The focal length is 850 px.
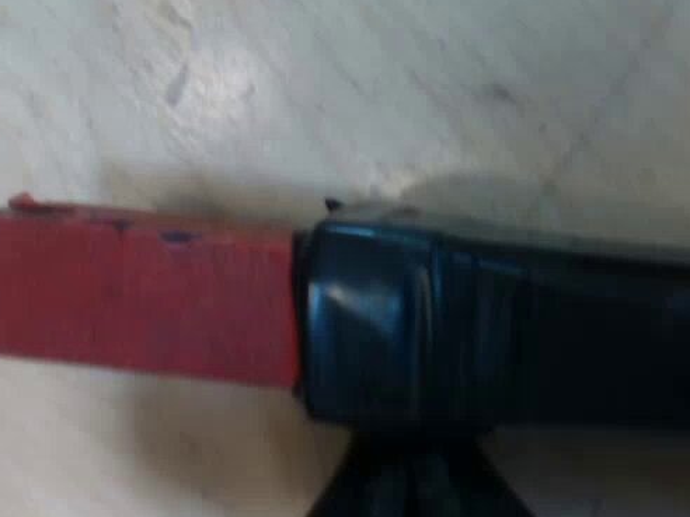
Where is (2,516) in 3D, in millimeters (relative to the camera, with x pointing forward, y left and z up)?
(157, 61, -46)

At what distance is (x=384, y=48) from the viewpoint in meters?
0.118

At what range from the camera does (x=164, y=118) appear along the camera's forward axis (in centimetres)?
13.2

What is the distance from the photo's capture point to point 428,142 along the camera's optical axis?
118 mm

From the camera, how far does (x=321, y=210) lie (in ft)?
0.411

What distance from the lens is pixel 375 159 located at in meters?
0.121

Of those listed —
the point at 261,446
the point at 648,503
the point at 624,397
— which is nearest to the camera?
the point at 624,397

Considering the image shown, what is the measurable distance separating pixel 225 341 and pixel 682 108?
0.208 ft

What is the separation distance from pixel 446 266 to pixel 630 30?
40 mm

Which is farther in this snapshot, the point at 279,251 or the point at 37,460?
the point at 37,460

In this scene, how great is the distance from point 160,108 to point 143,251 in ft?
0.111

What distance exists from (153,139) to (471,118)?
0.050 m

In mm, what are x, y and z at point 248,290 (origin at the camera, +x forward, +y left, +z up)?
(103, 11, -4)

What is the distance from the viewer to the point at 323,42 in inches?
4.78

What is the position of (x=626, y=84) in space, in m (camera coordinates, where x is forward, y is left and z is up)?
(0.108, -0.035, 0.022)

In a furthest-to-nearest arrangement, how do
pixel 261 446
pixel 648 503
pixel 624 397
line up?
pixel 261 446 > pixel 648 503 > pixel 624 397

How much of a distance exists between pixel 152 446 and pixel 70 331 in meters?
0.039

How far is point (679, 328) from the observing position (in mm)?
91

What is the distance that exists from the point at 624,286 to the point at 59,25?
94 millimetres

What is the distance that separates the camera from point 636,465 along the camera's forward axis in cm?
11.5

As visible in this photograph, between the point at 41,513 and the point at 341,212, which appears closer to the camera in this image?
the point at 341,212

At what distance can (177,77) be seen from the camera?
0.428 ft

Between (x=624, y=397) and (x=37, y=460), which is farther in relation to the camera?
(x=37, y=460)
